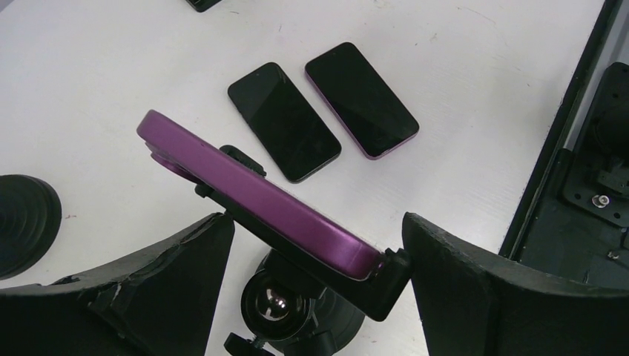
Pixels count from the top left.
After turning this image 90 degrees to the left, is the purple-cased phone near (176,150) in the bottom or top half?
bottom

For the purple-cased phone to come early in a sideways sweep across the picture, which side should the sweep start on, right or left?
left

